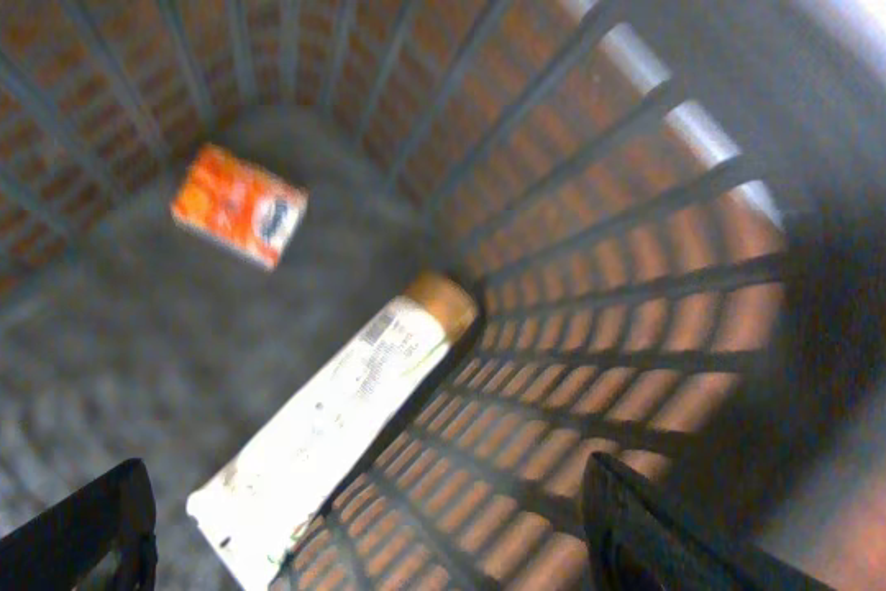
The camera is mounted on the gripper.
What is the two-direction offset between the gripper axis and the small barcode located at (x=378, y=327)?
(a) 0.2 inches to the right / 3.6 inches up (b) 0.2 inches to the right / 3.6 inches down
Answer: b
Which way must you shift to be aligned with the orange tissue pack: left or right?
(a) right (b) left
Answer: b
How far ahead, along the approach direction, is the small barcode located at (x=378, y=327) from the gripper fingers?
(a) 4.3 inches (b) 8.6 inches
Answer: b
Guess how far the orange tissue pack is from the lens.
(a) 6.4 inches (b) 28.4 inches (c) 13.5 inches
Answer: c
